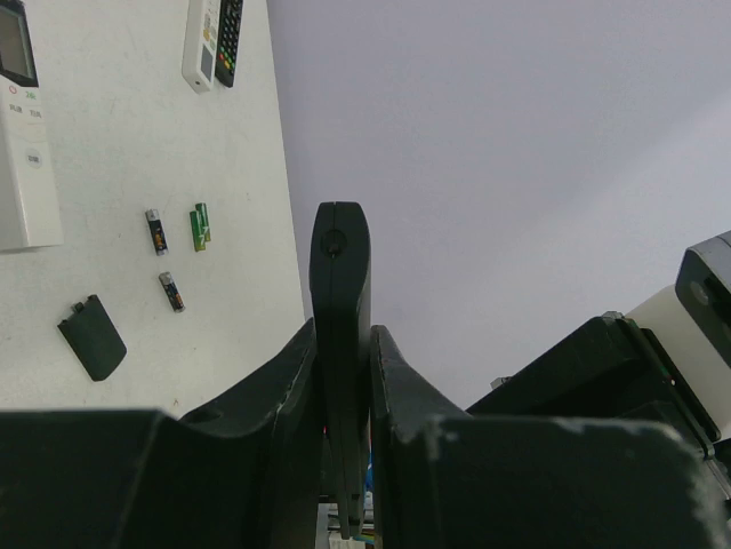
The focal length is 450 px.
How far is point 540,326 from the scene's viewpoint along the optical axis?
0.807 m

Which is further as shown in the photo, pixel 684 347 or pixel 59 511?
pixel 684 347

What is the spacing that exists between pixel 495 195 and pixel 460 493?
0.804m

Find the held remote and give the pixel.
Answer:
[340,252]

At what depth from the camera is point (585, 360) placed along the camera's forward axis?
18.6 centimetres

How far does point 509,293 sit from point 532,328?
3.05 inches

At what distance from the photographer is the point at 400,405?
0.081 metres

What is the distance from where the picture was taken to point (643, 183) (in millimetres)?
749

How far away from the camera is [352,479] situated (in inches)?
5.69

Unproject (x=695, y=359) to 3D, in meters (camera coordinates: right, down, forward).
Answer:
(0.132, 0.032, 0.177)

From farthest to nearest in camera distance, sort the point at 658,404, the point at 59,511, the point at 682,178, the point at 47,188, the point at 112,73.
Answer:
the point at 682,178
the point at 112,73
the point at 47,188
the point at 658,404
the point at 59,511

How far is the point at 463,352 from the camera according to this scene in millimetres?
832

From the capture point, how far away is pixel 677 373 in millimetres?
179

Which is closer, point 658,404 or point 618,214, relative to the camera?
point 658,404

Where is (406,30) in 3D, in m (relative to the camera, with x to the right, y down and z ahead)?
(0.075, -0.433, 0.776)

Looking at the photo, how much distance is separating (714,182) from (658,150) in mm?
105

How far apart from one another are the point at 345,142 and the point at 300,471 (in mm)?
781

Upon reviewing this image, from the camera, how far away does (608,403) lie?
0.190 metres
